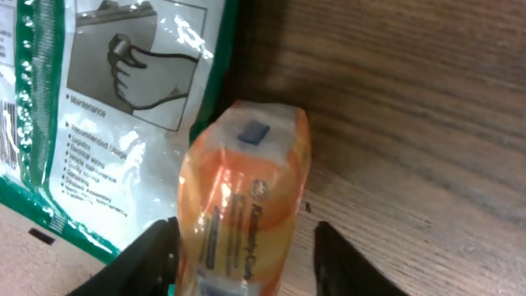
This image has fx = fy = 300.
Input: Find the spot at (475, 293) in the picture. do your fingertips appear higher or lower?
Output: higher
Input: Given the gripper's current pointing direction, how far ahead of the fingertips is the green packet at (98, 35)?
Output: 34 millimetres
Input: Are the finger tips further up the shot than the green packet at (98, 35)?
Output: no
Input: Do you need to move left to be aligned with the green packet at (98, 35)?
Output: yes
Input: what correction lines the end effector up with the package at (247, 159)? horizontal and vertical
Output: 3 millimetres right, 33 millimetres up
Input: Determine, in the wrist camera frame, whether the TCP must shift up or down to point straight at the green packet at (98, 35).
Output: up
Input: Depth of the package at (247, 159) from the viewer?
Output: 73 millimetres
